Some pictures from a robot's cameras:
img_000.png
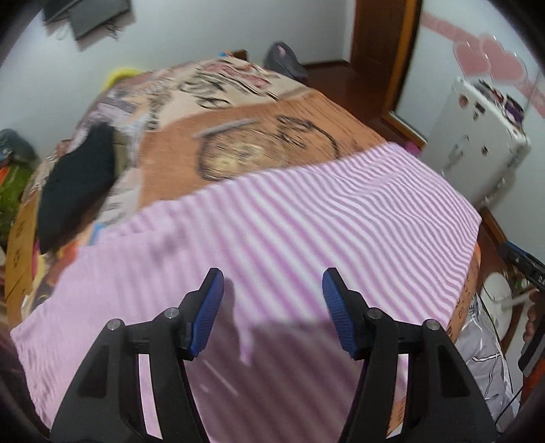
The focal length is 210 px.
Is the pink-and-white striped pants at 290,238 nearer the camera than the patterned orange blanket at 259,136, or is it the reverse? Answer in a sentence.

I'd say the pink-and-white striped pants.

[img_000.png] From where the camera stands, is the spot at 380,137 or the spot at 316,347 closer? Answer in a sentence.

The spot at 316,347 is the nearer one.

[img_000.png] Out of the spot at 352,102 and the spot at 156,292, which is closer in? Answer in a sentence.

The spot at 156,292 is nearer the lens.

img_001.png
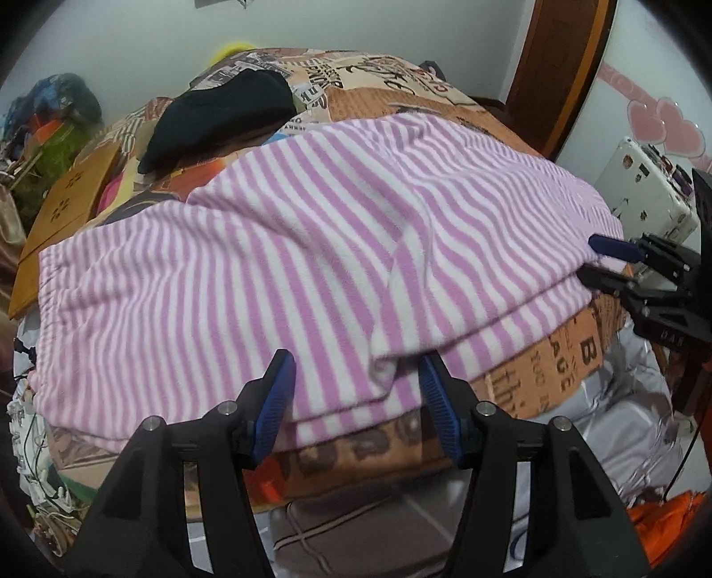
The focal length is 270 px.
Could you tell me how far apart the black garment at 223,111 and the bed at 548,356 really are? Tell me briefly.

Somewhere around 46.9 centimetres.

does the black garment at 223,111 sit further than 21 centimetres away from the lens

Yes.

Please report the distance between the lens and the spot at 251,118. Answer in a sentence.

The spot at 251,118 sits about 31.9 centimetres away.

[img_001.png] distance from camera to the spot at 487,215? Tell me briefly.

Somewhere near 15.6 centimetres.

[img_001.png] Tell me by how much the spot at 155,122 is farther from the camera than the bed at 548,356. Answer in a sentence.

It's 23.9 centimetres farther away.

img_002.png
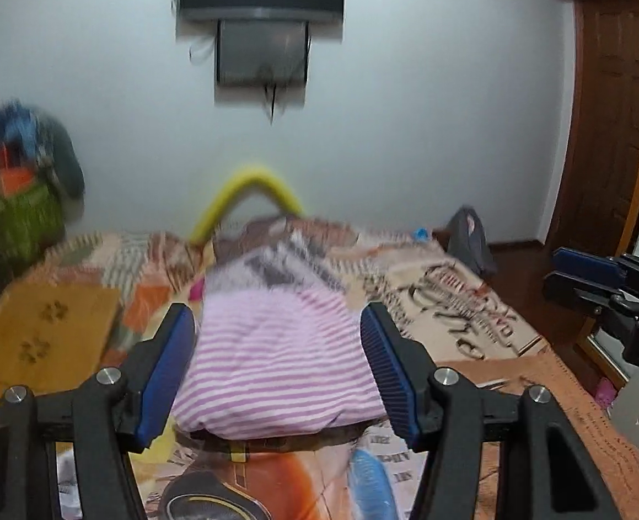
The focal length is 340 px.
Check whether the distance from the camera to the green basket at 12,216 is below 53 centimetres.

No.

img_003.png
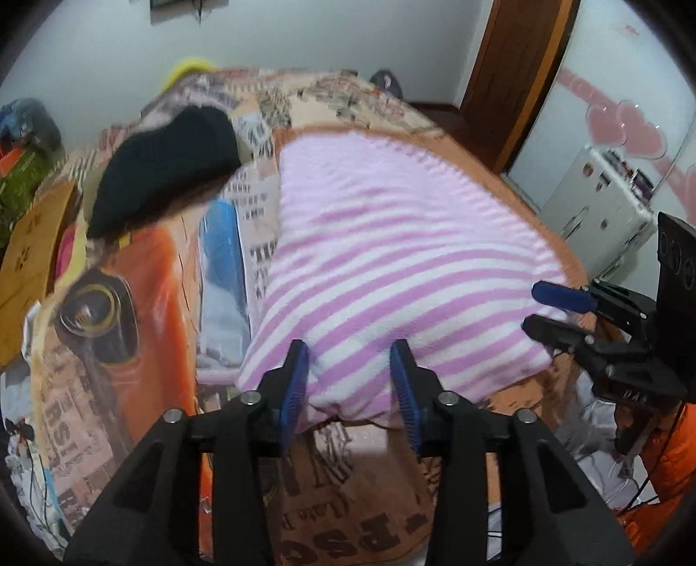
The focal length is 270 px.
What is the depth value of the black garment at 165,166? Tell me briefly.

Approximately 28.5 centimetres.

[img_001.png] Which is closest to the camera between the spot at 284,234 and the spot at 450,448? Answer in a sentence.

The spot at 450,448 is nearer the lens.

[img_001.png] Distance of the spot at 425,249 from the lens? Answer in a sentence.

Its depth is about 13.1 centimetres.

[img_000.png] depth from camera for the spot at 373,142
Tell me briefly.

Somewhere near 32.2 centimetres.

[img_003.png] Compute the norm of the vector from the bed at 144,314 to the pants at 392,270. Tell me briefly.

Around 24.5 centimetres, point to point.

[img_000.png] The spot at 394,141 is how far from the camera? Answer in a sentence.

It's roughly 106.2 centimetres from the lens.

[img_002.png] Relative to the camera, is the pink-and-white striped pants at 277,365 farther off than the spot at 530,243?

No.

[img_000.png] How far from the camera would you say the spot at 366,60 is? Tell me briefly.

153.6 centimetres or so.

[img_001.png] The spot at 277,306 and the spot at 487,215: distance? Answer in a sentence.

The distance is about 13.6 centimetres.

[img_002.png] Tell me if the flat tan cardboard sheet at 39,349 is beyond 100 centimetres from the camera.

No.

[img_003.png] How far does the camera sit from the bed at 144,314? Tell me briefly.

About 21.4 centimetres.

